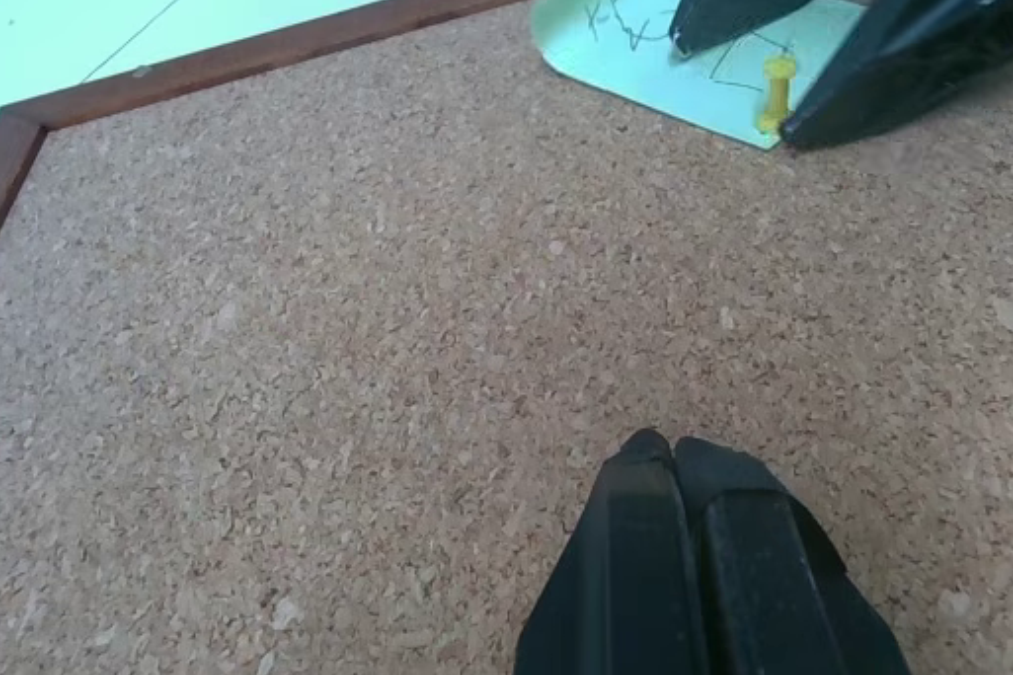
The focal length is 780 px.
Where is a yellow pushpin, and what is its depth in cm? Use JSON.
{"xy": [779, 68], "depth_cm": 14.2}
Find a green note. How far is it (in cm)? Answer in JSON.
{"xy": [599, 28], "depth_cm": 18.2}
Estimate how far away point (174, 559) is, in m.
0.11
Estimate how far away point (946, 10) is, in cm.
13.0
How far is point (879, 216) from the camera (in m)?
0.13
